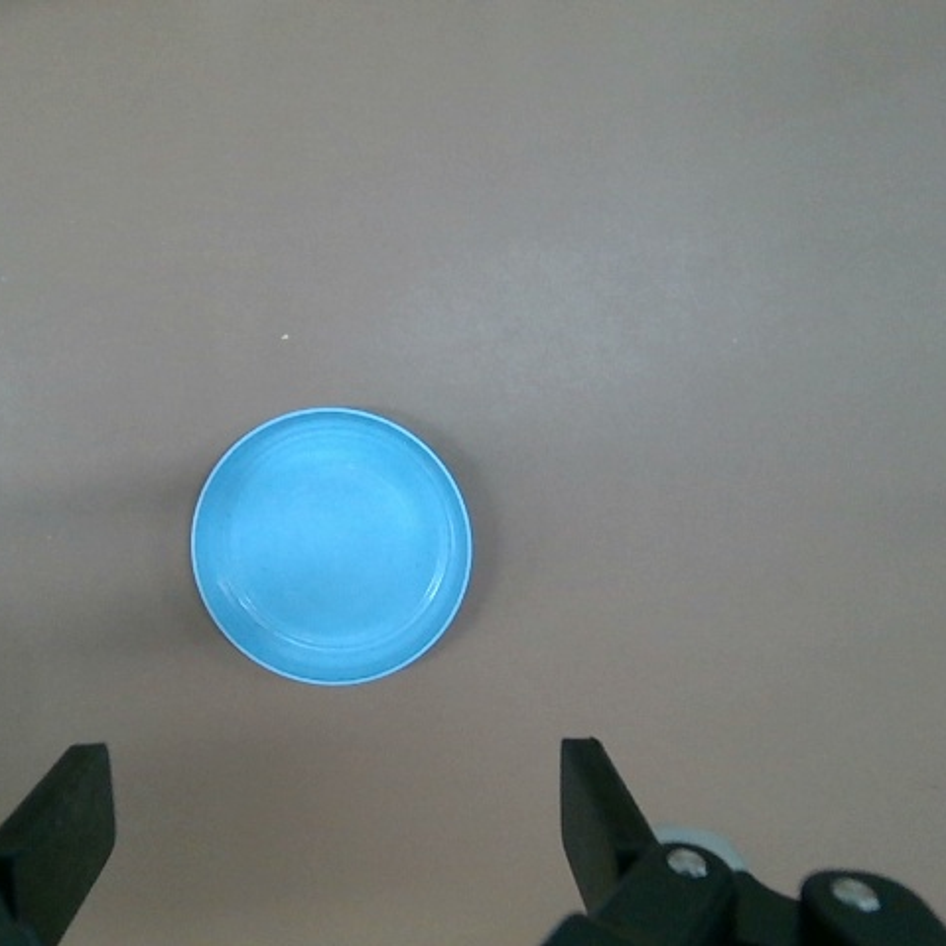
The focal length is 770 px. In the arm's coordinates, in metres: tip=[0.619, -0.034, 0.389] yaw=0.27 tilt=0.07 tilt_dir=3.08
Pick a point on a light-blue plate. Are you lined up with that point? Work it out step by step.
Light-blue plate: pixel (332, 521)
Going straight down, the gripper lands at: (404, 509)
Gap right in the image ≈ -0.052 m
Gap up in the image ≈ -0.008 m
Image right, in the arm's axes = (cos(yaw), sin(yaw)) = (cos(0.27), sin(0.27)) = (0.964, 0.267)
Image up, in the arm's axes = (-sin(yaw), cos(yaw)) = (-0.267, 0.964)
Move = gap right · image right + gap up · image up = -0.052 · (0.964, 0.267) + (-0.008) · (-0.267, 0.964) = (-0.048, -0.022) m
Target = tip + move = (0.619, -0.034) + (-0.048, -0.022) = (0.571, -0.056) m
Distance to move = √((-0.048)² + (-0.022)²) = 0.053 m
Lined up (within 0.02 m)? 0.053 ≥ 0.02, so no
